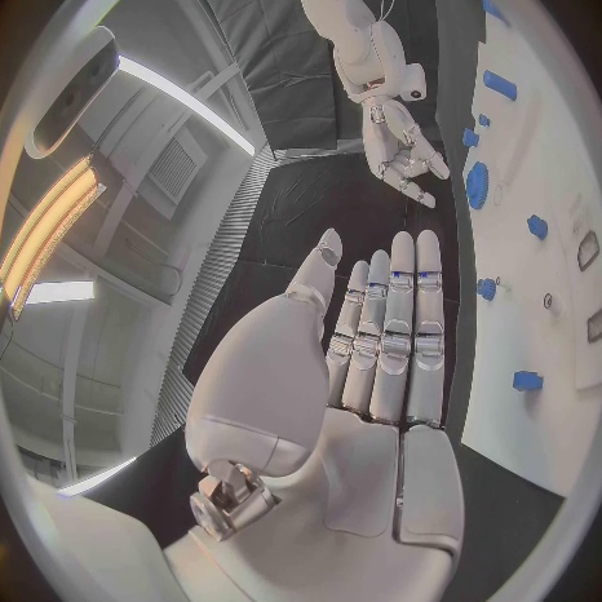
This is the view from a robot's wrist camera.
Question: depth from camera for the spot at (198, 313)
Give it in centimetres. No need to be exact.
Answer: Approximately 132 centimetres.

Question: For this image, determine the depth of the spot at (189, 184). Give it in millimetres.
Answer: It's 1682 millimetres away.

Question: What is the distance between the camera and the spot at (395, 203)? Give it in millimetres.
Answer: Somewhere near 749 millimetres.

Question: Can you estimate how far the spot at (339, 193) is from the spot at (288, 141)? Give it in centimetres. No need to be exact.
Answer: 61 centimetres

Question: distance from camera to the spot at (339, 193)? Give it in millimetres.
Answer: It's roughly 936 millimetres from the lens.

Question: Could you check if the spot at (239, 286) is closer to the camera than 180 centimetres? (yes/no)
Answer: Yes.

